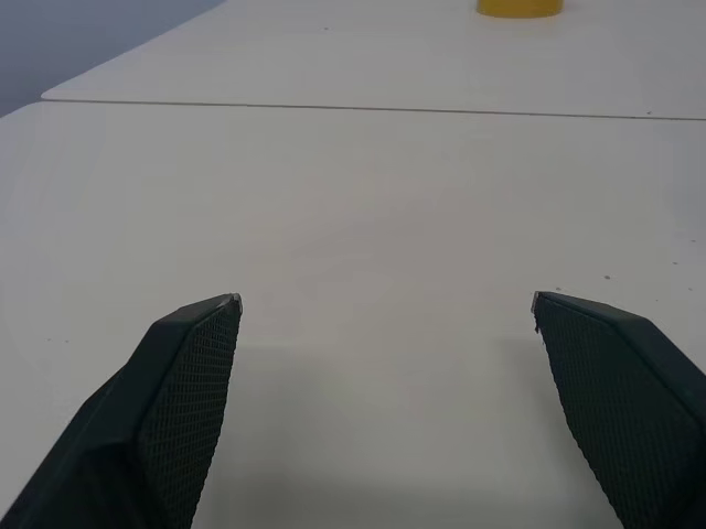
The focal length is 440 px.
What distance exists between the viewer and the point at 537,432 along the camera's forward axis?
9.5 cm

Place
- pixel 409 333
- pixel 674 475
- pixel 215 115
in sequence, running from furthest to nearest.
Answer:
1. pixel 215 115
2. pixel 409 333
3. pixel 674 475

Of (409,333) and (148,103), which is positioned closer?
(409,333)

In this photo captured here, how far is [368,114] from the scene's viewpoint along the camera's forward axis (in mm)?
243

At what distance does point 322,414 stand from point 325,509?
0.02 m

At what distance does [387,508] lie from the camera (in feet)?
0.28

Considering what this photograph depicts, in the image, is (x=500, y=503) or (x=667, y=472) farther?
(x=500, y=503)

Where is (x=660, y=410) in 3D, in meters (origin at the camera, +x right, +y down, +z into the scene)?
(0.044, 0.020, 0.063)

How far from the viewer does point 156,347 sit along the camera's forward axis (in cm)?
7.0

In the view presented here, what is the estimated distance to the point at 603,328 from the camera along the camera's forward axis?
2.99 inches

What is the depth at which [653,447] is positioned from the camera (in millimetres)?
63

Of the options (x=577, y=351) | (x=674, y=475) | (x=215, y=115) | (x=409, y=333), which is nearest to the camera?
(x=674, y=475)

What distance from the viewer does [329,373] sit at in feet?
0.36

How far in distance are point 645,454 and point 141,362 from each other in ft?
0.26

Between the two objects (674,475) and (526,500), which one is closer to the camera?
(674,475)

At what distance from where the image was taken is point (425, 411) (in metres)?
0.10

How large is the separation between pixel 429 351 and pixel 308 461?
0.04 metres

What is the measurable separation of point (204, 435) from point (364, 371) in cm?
4.6

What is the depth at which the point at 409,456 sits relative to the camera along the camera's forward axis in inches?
3.75

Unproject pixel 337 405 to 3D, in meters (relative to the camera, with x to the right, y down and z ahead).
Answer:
(-0.004, 0.032, 0.104)

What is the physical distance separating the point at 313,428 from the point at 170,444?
4.1 centimetres

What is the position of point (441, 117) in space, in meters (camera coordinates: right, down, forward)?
(0.047, -0.083, 0.235)

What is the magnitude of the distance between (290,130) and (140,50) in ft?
0.90
